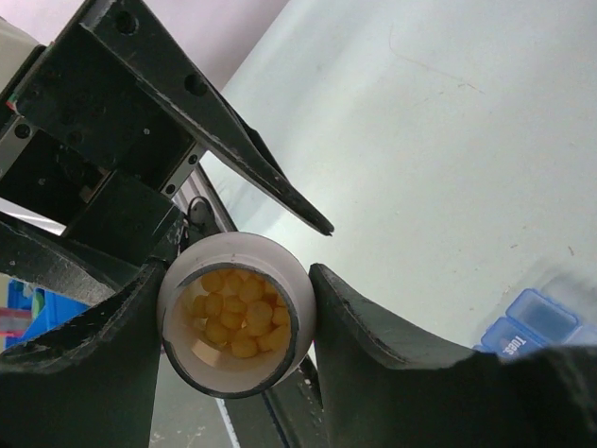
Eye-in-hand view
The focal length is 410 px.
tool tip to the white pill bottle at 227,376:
40 mm
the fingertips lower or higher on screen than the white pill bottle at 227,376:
higher
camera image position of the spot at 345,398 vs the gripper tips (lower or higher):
lower
